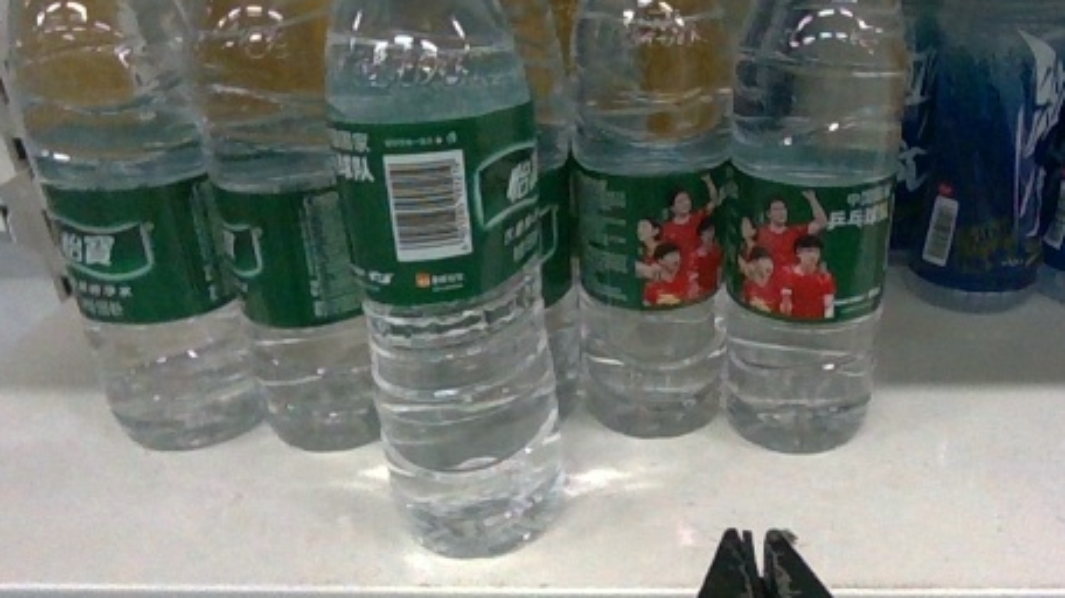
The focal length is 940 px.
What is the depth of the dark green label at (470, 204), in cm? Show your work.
True size: about 5.7 cm
Edges: (347, 217), (537, 198)
Apparent size = sqrt((537 - 347)^2 + (217 - 198)^2) = 191 px
Distance = focal length * true size / apparent size = 940 * 5.7 / 191 = 28.1 cm
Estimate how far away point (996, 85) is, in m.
0.442
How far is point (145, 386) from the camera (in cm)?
37.1
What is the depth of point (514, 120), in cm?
26.9
